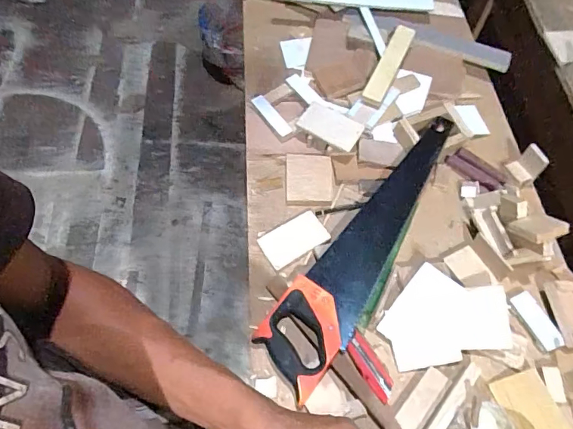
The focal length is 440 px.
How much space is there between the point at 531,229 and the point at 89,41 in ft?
6.122

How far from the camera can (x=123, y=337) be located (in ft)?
1.261

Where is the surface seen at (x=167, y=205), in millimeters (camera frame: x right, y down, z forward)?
(-437, -32, 1623)

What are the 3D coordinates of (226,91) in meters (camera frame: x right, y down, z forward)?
(-0.256, -0.526, 1.879)

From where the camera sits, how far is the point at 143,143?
67.07 inches

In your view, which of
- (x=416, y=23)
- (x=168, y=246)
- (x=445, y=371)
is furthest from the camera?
(x=168, y=246)

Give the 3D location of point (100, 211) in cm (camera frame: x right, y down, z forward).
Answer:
(-66.8, -1.2, 159.2)

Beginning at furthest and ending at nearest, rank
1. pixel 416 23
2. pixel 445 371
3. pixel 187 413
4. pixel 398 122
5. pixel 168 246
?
pixel 168 246
pixel 416 23
pixel 398 122
pixel 445 371
pixel 187 413

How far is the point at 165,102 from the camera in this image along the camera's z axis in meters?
1.777

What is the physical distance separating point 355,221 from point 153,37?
5.636ft

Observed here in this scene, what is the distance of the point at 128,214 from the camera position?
1.604 m

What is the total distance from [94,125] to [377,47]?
128.1 cm

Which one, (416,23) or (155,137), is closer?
(416,23)

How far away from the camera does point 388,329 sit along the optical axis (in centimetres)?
65.4

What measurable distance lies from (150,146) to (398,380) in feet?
4.468

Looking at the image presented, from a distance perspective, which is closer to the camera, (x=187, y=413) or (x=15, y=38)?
(x=187, y=413)

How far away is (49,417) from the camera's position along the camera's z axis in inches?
9.02

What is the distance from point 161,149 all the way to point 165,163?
62 millimetres

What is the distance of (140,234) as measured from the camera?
1565mm

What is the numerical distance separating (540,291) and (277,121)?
0.527 metres

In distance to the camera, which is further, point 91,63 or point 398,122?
point 91,63

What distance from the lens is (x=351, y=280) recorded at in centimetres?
67.6

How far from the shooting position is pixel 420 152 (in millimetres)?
775
